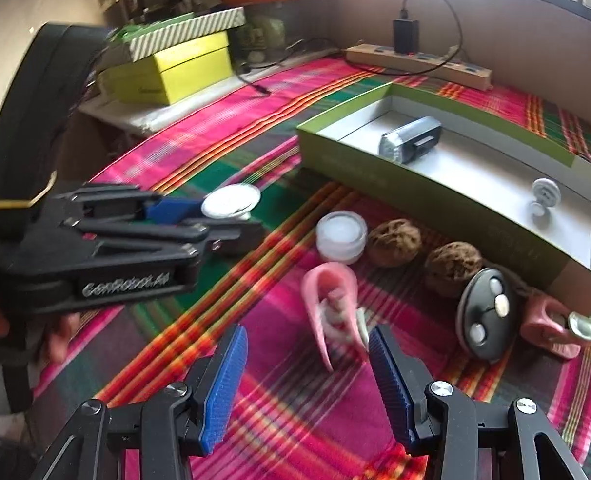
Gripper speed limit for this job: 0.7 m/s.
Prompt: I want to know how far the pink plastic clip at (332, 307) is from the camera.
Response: 13.2 centimetres

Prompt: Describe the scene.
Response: A table covered with a bright plaid cloth holds a looped pink item, two walnuts, a round white cap and other small objects beside an open green-edged box. Black gripper jaws with blue pads reach in from the bottom, and another black gripper on the left holds a round white piece. A yellow box and a power strip are in the background.

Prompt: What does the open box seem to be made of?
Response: It seems to be made of cardboard.

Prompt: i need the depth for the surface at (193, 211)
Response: 18.2 centimetres

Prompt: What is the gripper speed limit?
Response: 0.7 m/s

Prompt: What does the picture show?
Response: Black grippers are working over a colorful plaid tablecloth scattered with small objects next to an open box.

